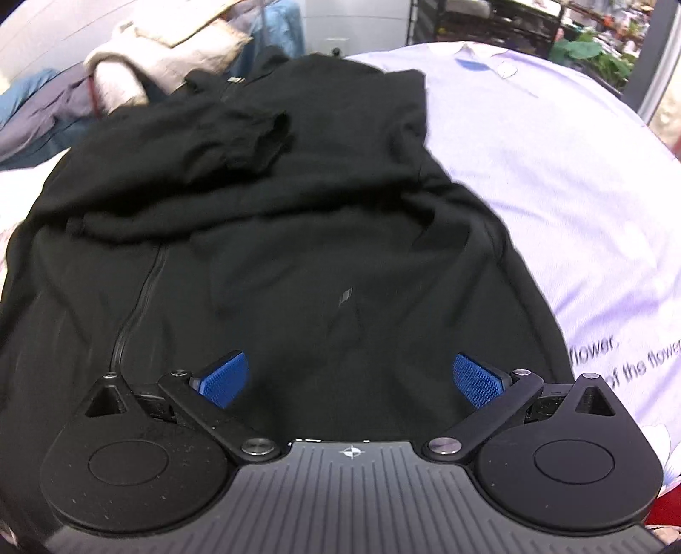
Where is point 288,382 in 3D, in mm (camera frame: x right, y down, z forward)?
(-39, 66, 189)

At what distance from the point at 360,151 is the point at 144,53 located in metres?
0.67

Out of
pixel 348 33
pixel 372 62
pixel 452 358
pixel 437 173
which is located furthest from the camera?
pixel 348 33

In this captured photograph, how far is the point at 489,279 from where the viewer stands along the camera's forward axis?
8.48 inches

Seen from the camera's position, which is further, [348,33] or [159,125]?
[348,33]

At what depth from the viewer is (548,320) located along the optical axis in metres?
0.19

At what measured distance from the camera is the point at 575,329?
0.662 ft

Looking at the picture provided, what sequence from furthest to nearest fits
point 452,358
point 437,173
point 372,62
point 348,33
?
point 348,33
point 372,62
point 437,173
point 452,358

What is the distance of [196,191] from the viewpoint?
27.1cm

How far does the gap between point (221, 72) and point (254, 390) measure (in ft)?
2.36

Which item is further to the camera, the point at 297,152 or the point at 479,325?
the point at 297,152

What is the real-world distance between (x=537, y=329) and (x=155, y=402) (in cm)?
22.1

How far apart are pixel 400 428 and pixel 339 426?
1.48 inches

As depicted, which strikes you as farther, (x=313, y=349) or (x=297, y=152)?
(x=297, y=152)

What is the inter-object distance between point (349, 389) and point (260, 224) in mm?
154

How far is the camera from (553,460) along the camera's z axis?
0.147 ft

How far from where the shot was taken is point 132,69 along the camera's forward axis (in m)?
0.51

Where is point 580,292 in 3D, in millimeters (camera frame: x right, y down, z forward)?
(193, 12, 216)

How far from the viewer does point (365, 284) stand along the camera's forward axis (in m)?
0.22

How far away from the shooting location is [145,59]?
490 mm

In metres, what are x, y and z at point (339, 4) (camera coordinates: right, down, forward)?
(-0.042, -1.098, 0.926)

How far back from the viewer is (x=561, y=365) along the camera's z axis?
0.18 m

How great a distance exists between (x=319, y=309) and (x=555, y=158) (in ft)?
0.98
